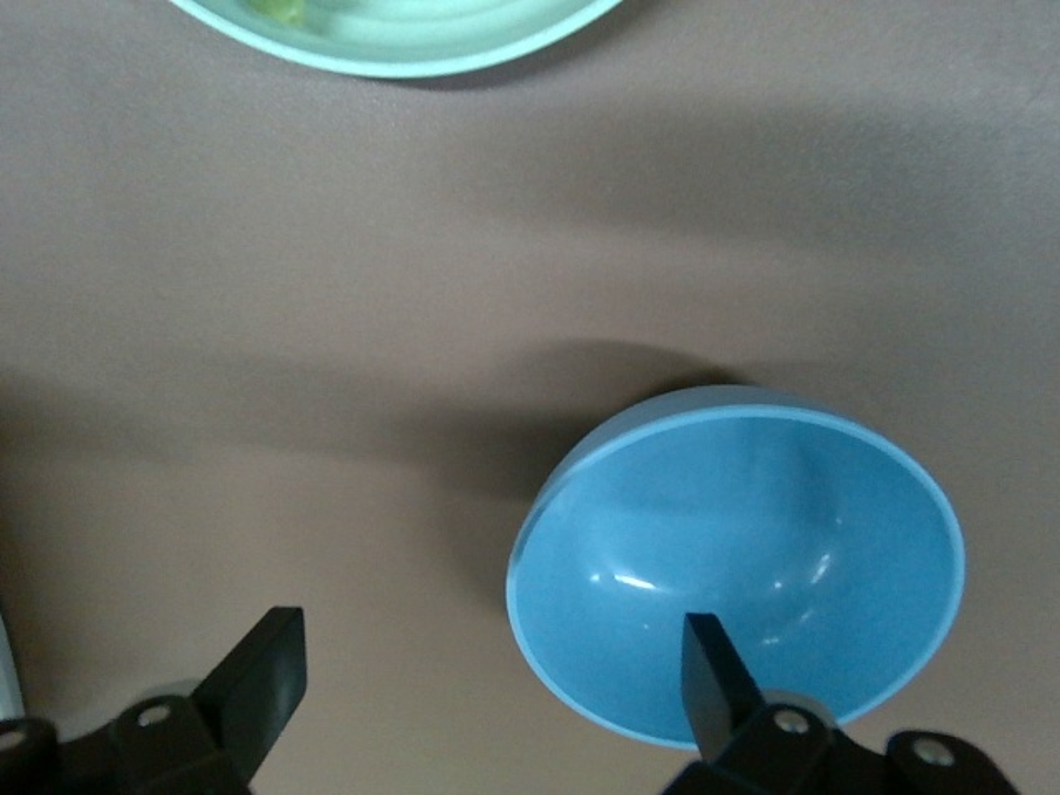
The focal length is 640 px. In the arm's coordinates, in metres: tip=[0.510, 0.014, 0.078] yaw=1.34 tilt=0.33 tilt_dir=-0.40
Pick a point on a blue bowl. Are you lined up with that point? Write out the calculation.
Blue bowl: pixel (741, 504)
Where the gripper would land: (506, 566)
Offset right in the picture ~ 0.083 m
Offset up in the picture ~ -0.009 m (as if seen from straight overhead; perspective puts the point's pixel above the landing spot)
Picture right, in the arm's axes = (cos(yaw), sin(yaw)) = (cos(1.34), sin(1.34)) = (0.229, 0.973)
Picture up, in the arm's axes = (-sin(yaw), cos(yaw)) = (-0.973, 0.229)
Move = offset right * picture right + offset up * picture up = 0.083 * (0.229, 0.973) + (-0.009) * (-0.973, 0.229) = (0.028, 0.079) m
New position = tip + move = (0.510, 0.014) + (0.028, 0.079) = (0.538, 0.093) m
Length of the move = sqrt(0.028**2 + 0.079**2) = 0.084 m
Lined up (within 0.02 m)? 0.084 >= 0.02, so no
